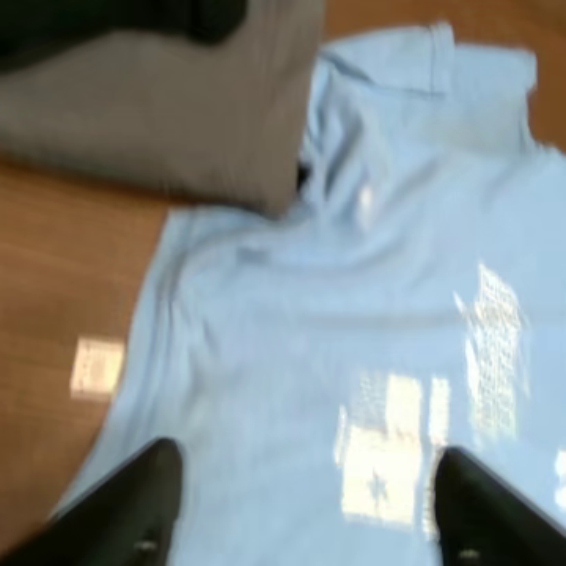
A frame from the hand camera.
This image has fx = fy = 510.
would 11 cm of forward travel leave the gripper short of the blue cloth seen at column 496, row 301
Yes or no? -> Yes
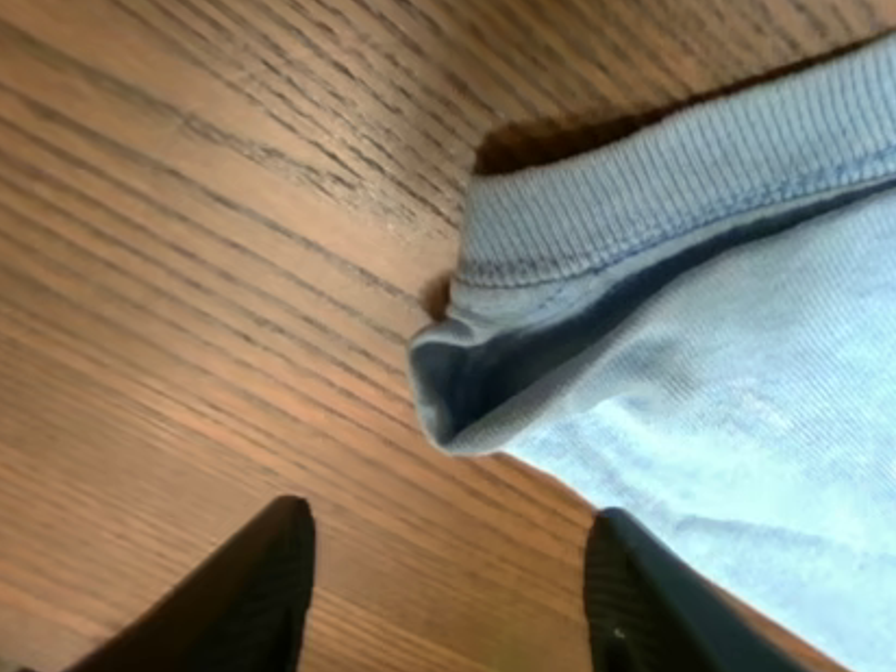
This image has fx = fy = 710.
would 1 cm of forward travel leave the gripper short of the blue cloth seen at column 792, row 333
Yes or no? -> Yes
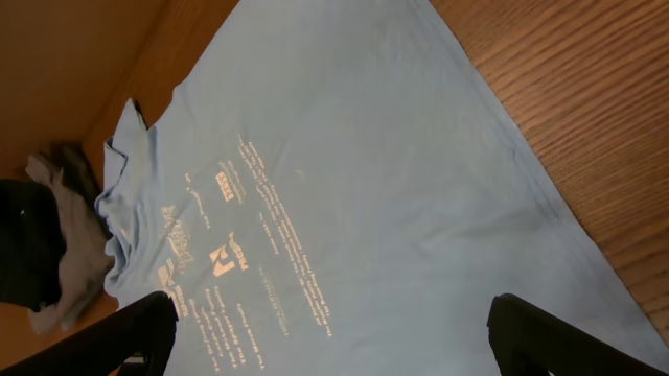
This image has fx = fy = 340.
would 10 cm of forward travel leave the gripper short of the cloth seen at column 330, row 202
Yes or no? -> Yes
